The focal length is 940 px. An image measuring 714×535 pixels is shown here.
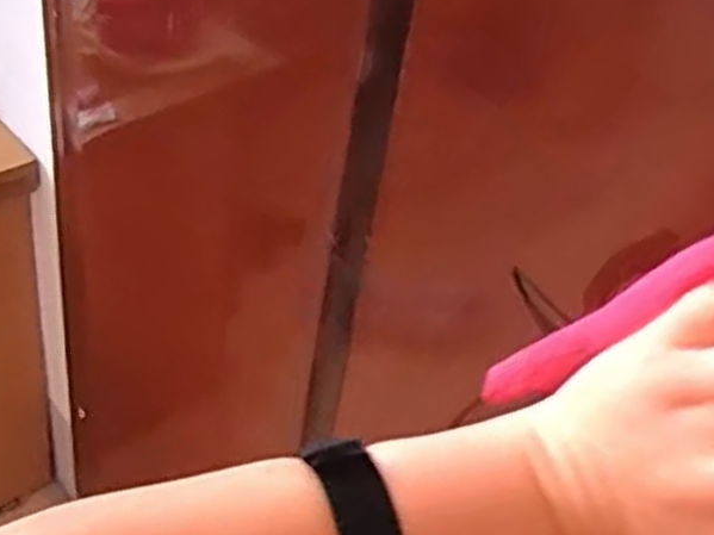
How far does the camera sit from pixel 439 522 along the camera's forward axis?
32.0 cm

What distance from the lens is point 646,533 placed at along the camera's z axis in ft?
1.022

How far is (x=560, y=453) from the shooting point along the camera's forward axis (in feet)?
1.054

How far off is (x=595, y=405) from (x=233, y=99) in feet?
1.923

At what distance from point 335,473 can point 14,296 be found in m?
0.626

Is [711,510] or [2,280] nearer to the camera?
[711,510]

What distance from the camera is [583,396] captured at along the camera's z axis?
1.071 feet

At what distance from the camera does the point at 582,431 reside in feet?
1.052

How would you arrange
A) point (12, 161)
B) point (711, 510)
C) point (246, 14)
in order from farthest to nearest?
point (246, 14), point (12, 161), point (711, 510)

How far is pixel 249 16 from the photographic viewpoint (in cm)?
134.5

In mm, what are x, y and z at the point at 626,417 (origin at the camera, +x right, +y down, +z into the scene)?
(82, 47, 312)

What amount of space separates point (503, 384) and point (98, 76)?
22.64 inches

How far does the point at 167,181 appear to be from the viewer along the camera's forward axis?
816 mm

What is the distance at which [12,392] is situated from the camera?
0.926 meters

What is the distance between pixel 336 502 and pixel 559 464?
2.86 inches

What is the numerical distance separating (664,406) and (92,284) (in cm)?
61.2

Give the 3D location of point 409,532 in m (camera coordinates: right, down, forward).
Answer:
(0.016, 0.087, 0.318)

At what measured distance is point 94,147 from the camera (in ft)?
2.450

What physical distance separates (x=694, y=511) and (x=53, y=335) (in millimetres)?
746

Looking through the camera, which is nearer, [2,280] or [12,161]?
[12,161]

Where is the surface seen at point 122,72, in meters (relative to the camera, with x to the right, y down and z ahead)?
(-0.217, -0.181, 0.844)

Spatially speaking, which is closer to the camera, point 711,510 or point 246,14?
point 711,510

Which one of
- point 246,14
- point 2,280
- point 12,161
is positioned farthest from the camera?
point 246,14
